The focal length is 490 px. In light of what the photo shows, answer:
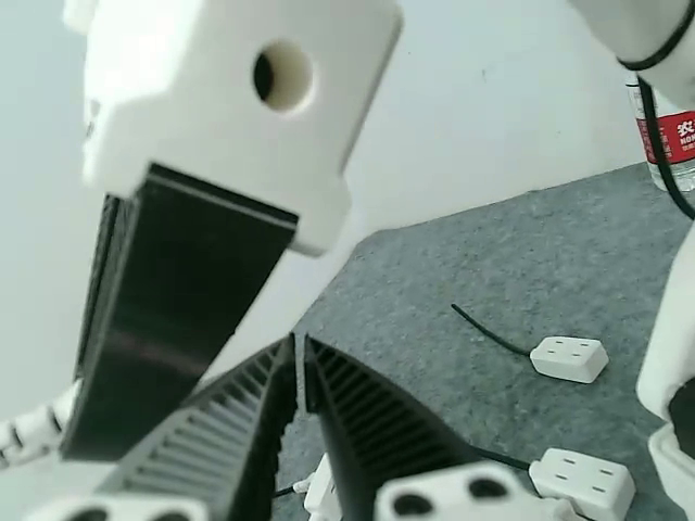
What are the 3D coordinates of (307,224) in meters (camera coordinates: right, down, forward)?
(-0.006, -0.006, 0.077)

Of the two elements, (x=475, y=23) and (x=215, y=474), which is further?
(x=475, y=23)

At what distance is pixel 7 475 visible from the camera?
442 mm

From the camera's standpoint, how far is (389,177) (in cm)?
79.4

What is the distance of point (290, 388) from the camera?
4.55 inches

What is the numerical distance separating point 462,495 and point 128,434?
6.3 cm

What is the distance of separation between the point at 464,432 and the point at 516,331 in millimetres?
120

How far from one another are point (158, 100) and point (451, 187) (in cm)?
71.5

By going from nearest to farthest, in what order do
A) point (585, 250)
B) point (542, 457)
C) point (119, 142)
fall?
point (119, 142)
point (542, 457)
point (585, 250)

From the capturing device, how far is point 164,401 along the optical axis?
0.09m

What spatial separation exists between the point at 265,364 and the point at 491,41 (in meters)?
0.61

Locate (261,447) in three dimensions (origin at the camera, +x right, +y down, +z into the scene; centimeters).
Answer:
(-1.5, 3.4, 8.9)

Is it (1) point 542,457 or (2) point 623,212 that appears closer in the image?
(1) point 542,457

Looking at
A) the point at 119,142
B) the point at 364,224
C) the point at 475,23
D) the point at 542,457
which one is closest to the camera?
the point at 119,142

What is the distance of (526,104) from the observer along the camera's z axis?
62.4cm

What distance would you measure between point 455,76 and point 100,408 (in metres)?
0.65

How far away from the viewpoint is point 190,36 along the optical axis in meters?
0.06

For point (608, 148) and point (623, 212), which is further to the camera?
point (608, 148)

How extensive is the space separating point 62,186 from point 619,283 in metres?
0.56

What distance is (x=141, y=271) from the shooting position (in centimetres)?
7.2

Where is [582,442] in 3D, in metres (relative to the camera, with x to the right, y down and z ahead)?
(0.160, 0.122, 0.331)

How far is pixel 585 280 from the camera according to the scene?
473mm

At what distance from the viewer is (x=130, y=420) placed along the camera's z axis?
9.1 centimetres
